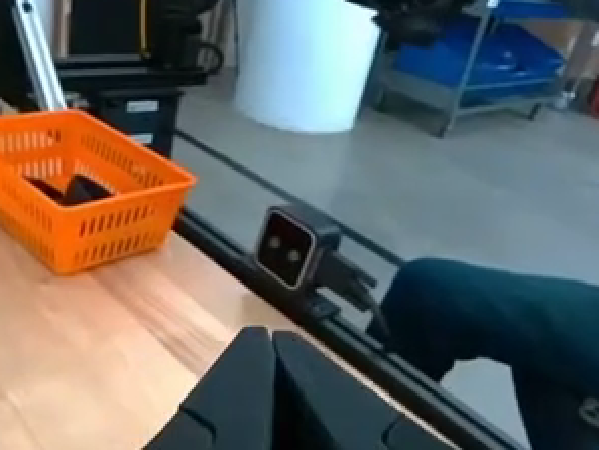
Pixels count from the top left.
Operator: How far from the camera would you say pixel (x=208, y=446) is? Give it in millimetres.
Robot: 65 millimetres.
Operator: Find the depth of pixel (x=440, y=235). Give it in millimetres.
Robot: 2204 millimetres.
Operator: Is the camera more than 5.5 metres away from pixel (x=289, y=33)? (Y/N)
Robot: N.
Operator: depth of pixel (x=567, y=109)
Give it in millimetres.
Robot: 4220 millimetres.
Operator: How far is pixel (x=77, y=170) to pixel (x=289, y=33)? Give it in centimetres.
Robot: 215.0 centimetres.
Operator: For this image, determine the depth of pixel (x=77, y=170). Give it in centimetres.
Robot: 52.7 centimetres.
